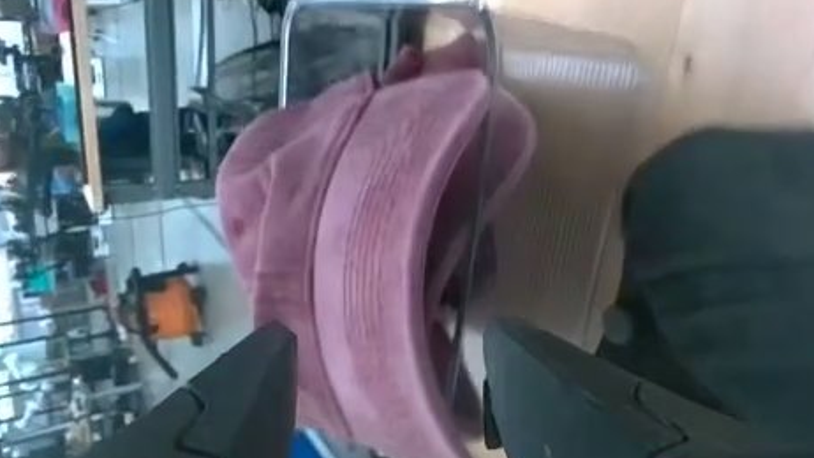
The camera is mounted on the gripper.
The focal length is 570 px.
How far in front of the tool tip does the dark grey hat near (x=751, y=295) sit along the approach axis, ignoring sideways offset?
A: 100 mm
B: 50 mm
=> B
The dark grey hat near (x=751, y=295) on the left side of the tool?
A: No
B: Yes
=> A
